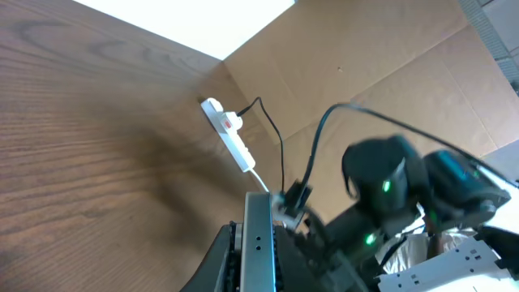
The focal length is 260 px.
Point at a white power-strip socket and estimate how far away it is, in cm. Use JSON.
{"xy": [228, 122], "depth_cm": 65.2}
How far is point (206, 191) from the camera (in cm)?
49.1
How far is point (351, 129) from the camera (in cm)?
98.5
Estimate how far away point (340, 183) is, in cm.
101.4
